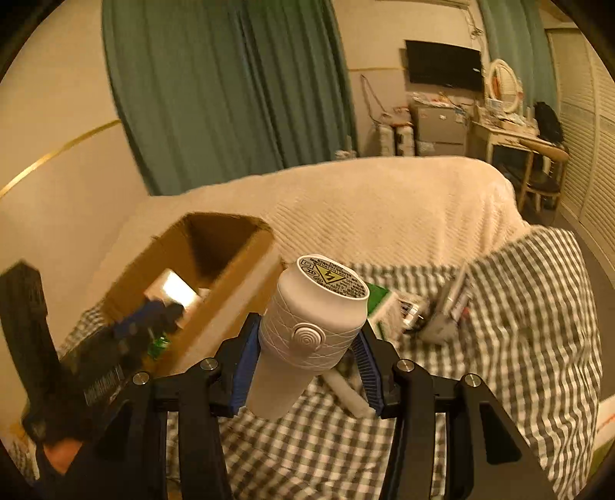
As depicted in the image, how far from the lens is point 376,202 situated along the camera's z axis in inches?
19.15

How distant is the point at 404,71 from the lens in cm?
146.2

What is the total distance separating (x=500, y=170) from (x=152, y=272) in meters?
2.278

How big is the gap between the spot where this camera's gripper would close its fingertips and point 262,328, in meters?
0.033

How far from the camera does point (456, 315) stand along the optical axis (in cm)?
26.7

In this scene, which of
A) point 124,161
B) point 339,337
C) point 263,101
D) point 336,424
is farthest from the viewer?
point 263,101

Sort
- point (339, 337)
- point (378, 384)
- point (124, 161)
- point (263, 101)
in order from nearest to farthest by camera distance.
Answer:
point (378, 384), point (339, 337), point (124, 161), point (263, 101)

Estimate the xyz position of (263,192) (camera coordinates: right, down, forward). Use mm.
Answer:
(-120, -181, 631)

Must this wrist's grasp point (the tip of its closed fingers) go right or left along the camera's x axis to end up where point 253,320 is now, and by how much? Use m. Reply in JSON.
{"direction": "left", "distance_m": 0.027}

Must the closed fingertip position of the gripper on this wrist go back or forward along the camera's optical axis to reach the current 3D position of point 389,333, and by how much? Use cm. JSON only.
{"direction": "forward", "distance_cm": 14.3}

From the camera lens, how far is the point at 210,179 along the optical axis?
1.454 m

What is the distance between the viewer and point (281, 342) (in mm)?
96

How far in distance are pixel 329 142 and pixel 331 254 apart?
6.764ft

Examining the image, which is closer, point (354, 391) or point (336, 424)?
point (336, 424)

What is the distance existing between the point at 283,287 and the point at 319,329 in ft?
0.074

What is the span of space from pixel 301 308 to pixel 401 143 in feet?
6.132

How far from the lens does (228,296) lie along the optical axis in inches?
10.83

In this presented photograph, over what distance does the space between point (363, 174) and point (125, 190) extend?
3.306 ft

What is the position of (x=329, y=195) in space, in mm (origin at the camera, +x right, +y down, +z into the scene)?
(51, -142, 523)

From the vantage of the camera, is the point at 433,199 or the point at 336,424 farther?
the point at 433,199

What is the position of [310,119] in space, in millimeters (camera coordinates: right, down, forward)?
(39, -1361, 2040)

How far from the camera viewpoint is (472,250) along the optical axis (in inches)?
14.99

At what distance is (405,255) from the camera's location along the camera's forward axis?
1.353 feet

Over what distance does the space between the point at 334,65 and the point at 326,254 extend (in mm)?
2105

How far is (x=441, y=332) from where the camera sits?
0.838ft

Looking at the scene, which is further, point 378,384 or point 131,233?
point 131,233

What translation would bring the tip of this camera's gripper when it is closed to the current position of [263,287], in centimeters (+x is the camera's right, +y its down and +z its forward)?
(-6.4, 0.7, 21.1)
